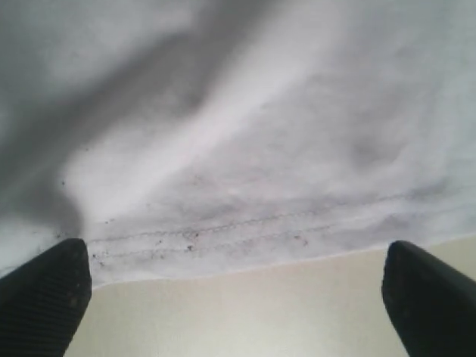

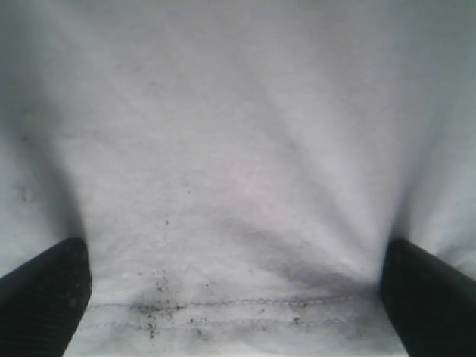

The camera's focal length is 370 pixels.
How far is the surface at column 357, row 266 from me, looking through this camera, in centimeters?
The depth is 12.0 cm.

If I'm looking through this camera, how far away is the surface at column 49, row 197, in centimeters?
Depth: 11.4 cm.

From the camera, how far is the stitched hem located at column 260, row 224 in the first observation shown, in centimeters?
Estimated at 15.0 cm.

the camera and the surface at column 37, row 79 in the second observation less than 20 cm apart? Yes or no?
Yes

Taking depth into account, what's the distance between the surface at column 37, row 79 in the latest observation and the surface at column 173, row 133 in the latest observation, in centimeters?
My estimate is 3.9 cm.

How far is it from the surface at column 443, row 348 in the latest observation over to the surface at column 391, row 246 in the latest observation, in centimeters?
Close to 3.2 cm.

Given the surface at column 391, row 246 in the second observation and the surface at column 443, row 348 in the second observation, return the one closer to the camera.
The surface at column 443, row 348 in the second observation is closer.

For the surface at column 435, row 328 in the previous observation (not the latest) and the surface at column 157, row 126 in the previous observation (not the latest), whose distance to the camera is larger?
The surface at column 157, row 126 in the previous observation (not the latest) is deeper.

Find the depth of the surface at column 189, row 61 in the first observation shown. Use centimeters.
12.2 cm or so.

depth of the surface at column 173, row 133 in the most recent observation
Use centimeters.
About 10.5 cm.

